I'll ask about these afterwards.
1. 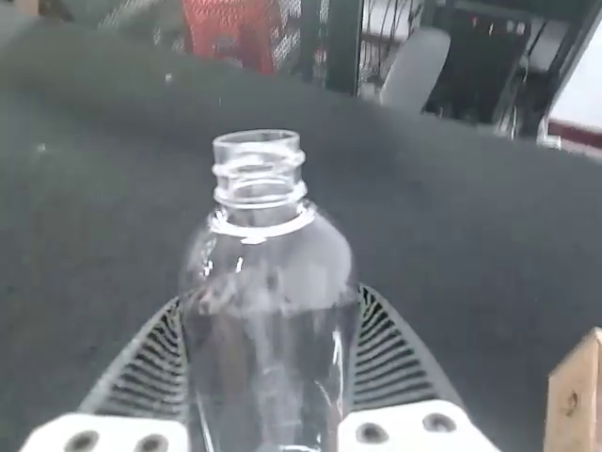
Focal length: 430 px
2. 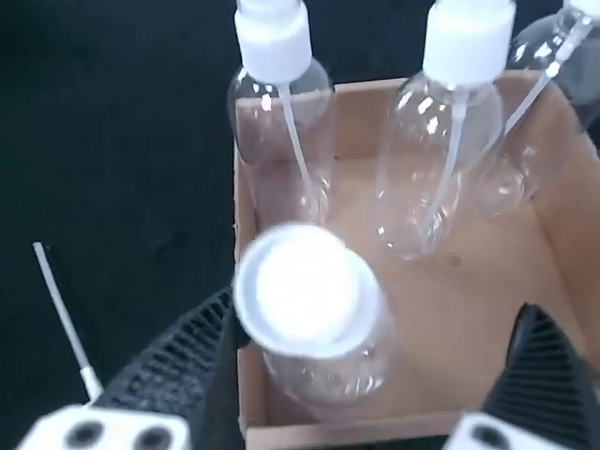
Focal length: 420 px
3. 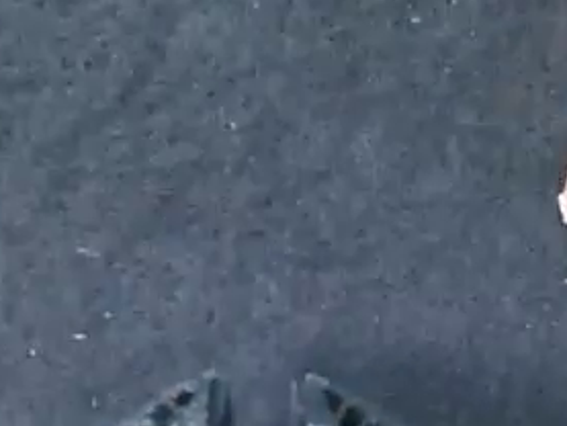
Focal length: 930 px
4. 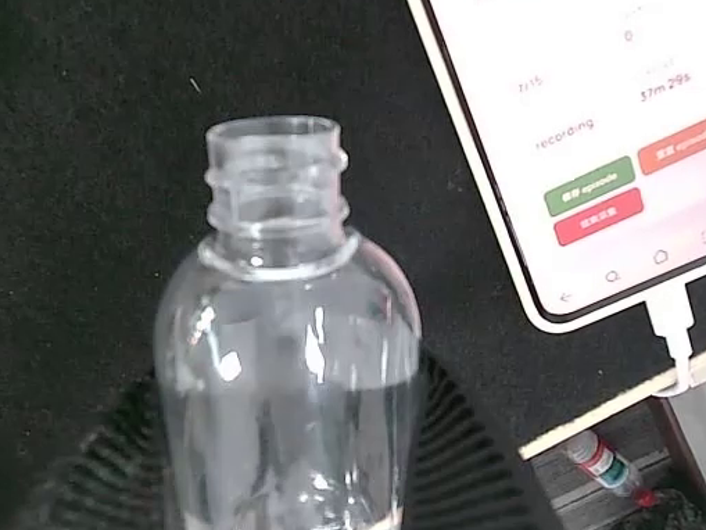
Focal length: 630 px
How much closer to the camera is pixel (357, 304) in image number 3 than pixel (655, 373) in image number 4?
6.0 cm
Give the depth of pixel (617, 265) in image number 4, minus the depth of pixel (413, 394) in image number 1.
9.5 cm
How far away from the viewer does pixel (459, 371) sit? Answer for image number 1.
24.2 cm
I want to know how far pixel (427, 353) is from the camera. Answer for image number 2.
19.3 cm
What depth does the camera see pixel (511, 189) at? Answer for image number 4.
17.0 cm
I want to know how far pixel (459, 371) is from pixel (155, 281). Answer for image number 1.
19.4 cm
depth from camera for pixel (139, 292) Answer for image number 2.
21.5 cm
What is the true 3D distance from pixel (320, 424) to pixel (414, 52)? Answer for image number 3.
6.3 cm
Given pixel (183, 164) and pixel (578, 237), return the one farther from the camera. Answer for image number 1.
Pixel (183, 164)
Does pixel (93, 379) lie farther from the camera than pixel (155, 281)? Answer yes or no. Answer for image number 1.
No
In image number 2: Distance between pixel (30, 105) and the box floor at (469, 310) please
29.1 cm
